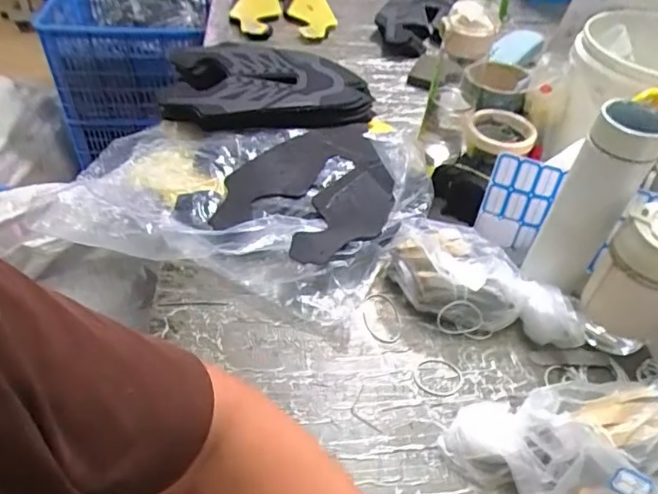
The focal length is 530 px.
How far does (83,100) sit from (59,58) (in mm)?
131

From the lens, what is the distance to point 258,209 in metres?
0.659

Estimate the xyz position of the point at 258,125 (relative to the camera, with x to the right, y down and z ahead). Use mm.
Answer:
(-102, -174, 769)

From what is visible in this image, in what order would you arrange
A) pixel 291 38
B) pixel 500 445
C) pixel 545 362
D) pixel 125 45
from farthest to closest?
1. pixel 125 45
2. pixel 291 38
3. pixel 545 362
4. pixel 500 445

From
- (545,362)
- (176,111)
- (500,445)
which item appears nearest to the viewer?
(500,445)

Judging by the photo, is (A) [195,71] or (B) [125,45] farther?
(B) [125,45]

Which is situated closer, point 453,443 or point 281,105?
point 453,443

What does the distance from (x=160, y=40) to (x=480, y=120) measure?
102.0cm

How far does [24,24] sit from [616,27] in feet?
7.696

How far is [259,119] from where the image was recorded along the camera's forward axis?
767mm

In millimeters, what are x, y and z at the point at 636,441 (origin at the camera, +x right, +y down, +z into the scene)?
(257, 163, 443)

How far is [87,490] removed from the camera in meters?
0.268

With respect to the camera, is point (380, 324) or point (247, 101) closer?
point (380, 324)

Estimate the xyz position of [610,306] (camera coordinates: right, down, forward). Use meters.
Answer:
(0.288, 0.061, 0.543)

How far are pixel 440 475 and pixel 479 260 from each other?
0.242 metres

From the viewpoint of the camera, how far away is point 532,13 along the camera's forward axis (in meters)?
1.230

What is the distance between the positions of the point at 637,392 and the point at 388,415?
0.724ft

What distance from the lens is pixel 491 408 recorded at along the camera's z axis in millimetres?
490

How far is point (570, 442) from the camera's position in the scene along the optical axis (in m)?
0.411

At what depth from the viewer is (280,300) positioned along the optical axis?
590 mm

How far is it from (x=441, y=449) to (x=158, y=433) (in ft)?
0.926

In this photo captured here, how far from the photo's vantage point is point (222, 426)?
0.334 metres

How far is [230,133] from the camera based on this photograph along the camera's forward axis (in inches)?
29.21
